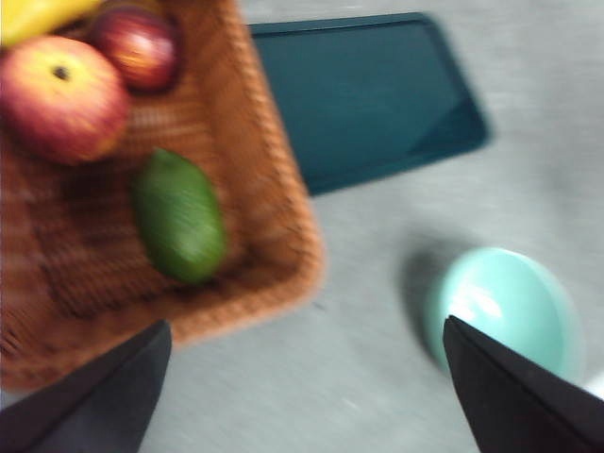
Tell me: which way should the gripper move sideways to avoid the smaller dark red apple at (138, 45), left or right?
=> right
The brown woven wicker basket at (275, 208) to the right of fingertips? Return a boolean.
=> false
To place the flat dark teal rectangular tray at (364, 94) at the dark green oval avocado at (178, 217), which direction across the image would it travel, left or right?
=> left
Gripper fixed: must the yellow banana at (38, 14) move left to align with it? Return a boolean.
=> false
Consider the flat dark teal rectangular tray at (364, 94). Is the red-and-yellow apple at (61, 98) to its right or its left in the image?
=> left
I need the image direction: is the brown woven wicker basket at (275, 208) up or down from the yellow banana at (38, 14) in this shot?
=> down
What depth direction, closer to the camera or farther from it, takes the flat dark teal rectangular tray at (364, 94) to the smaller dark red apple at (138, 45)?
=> closer
